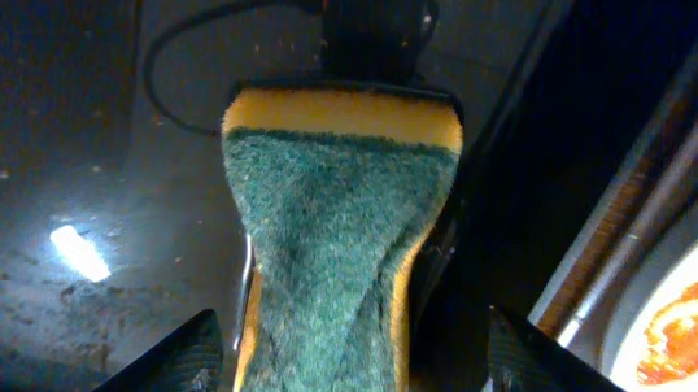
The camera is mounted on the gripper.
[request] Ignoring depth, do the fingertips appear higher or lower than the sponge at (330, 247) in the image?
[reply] In the image, the fingertips appear lower than the sponge at (330, 247).
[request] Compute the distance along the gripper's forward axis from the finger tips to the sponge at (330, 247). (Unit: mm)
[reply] Looks like 12 millimeters.
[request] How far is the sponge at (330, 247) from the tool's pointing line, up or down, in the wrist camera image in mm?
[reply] That's 15 millimeters up, gripper frame.
